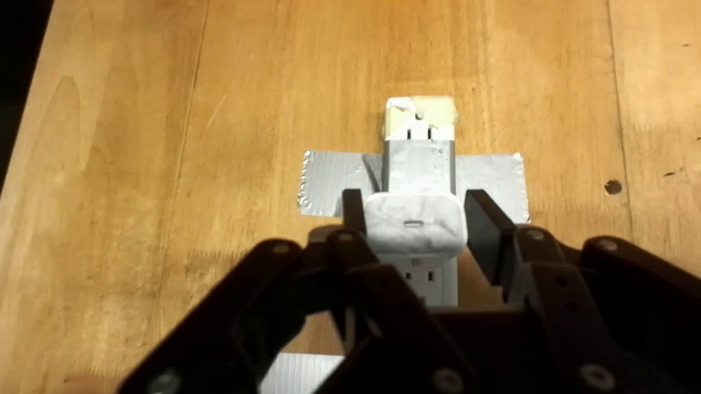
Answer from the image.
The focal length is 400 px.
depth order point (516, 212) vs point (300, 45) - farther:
point (300, 45)
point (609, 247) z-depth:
4.7in
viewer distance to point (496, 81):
11.4in
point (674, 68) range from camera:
10.8in
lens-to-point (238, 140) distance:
12.0in
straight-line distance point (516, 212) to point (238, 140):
8.1in
